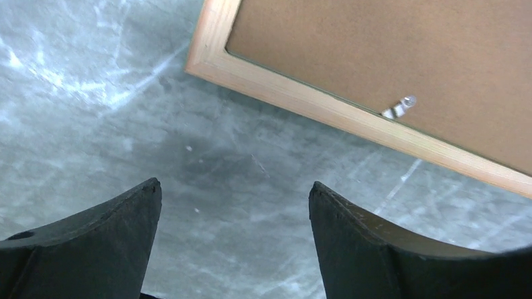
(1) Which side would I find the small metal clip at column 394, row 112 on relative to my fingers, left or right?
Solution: Relative to my fingers, the small metal clip at column 394, row 112 is on my right.
